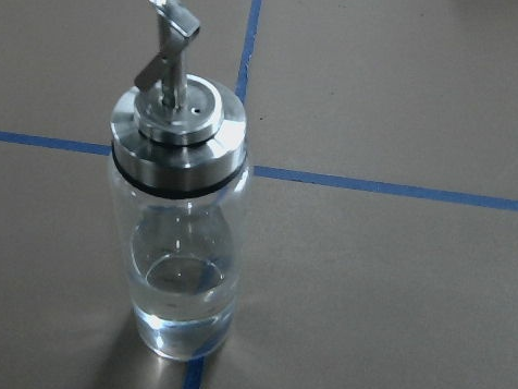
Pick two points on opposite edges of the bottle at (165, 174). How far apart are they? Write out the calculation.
Real size: about 5.7 cm
Edges: (108, 170), (249, 180)
Size in the image = sqrt((249 - 108)^2 + (180 - 170)^2) = 141 px
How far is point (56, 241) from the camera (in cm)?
34.4
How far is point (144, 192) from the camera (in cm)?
19.4
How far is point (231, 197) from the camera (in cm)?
20.4
